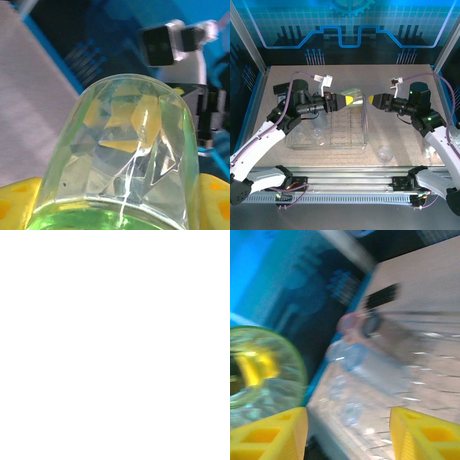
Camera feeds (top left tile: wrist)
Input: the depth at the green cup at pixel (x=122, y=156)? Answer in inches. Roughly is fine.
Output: 3 in.
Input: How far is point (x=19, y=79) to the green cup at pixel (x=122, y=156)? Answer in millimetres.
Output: 587 mm.
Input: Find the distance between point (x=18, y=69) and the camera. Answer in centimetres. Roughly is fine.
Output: 61 cm.
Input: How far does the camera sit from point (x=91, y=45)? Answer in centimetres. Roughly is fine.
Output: 75 cm.
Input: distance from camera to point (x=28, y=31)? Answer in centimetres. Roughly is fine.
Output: 74 cm.
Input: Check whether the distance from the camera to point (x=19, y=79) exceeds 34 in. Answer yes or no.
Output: No.
